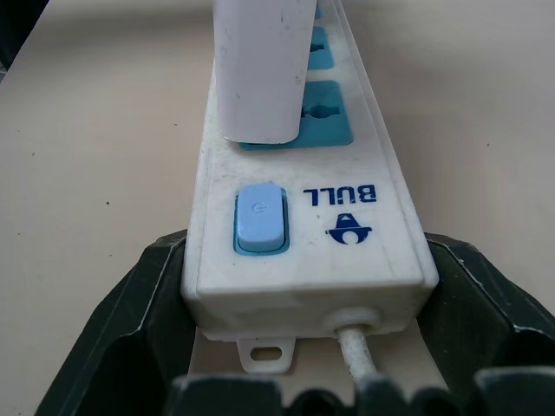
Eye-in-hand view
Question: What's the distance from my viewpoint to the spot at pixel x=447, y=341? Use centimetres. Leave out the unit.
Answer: 7.2

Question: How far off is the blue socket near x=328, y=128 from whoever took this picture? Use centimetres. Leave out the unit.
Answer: 9.7

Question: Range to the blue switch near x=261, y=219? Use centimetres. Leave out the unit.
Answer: 7.7

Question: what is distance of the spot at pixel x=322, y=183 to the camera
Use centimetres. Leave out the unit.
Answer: 8.6

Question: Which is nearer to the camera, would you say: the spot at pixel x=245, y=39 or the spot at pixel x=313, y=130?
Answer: spot at pixel x=245, y=39

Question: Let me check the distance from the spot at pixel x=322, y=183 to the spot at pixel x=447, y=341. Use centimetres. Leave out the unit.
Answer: 4.5

